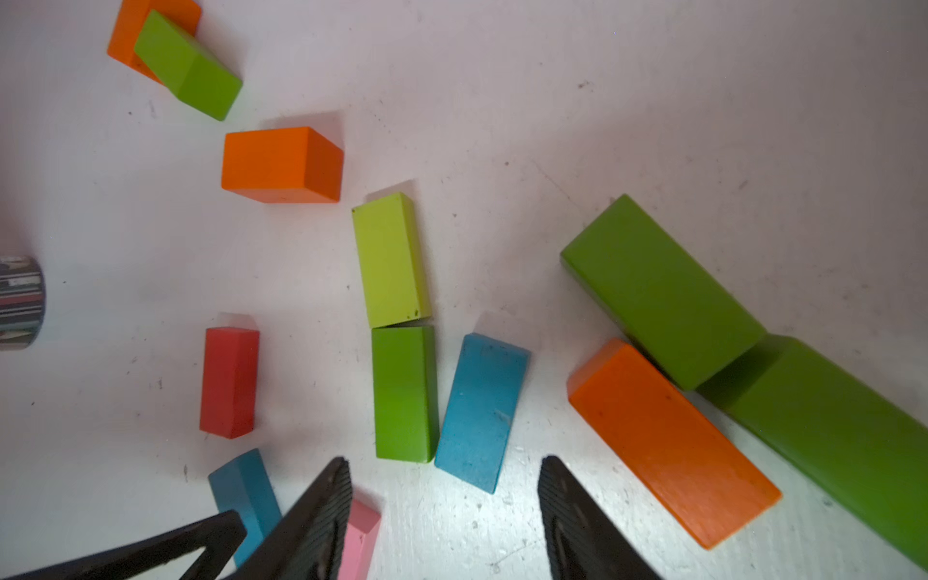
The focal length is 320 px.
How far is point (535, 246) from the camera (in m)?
0.153
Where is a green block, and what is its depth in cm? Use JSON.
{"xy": [405, 395], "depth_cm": 15.8}
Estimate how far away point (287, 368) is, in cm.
19.9
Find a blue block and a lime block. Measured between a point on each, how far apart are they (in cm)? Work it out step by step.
Blue block: pixel (482, 411), depth ≈ 14.7 cm
Lime block: pixel (391, 261), depth ≈ 16.1 cm
Difference across the image ≈ 7.7 cm
Depth difference = 16.1 - 14.7 = 1.4 cm
Distance = sqrt(difference across the image^2 + depth difference^2) = sqrt(7.7^2 + 1.4^2) = 7.8 cm
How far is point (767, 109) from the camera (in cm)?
12.6
